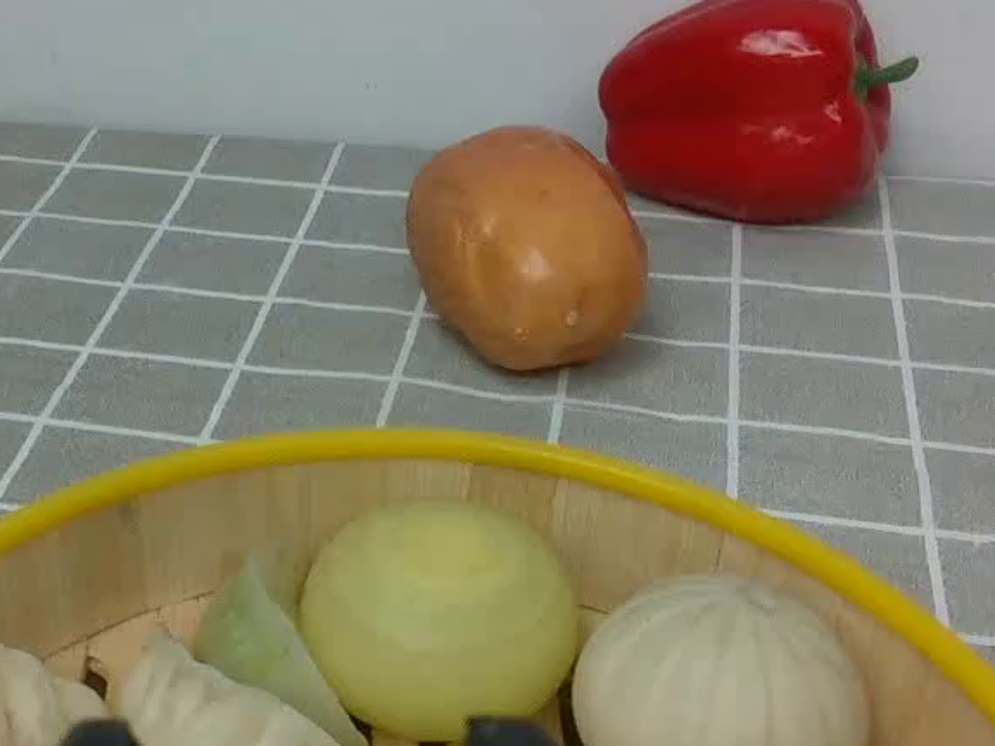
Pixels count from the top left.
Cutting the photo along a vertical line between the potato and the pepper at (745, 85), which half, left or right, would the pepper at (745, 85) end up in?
Right.
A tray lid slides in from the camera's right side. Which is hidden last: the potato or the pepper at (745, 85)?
The potato.
